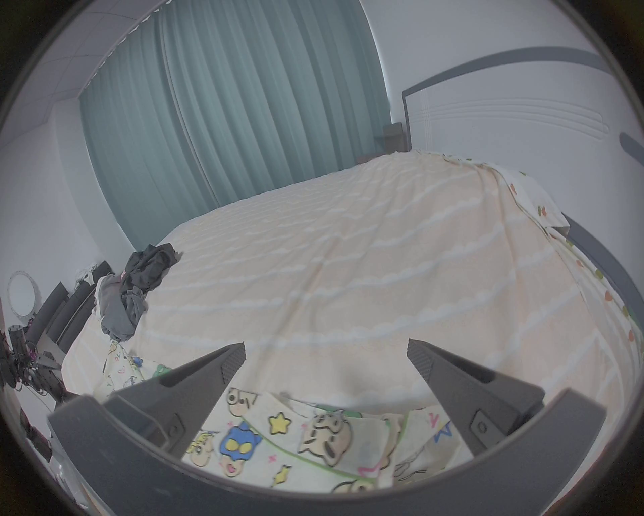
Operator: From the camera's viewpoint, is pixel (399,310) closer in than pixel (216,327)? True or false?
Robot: true
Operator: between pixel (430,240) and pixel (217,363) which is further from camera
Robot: pixel (430,240)
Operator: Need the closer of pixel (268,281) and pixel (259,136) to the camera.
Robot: pixel (268,281)
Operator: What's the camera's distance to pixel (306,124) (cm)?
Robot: 117
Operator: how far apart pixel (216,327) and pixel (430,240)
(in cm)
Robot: 39
